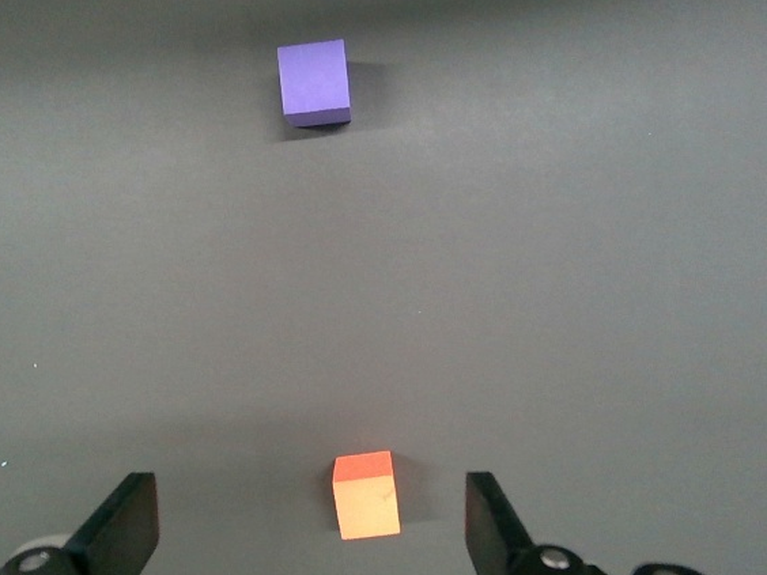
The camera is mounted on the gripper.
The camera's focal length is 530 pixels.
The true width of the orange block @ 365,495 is 6.4 cm.
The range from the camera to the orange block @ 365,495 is 52.5 cm.
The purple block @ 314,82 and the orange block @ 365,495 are 39.9 cm apart.
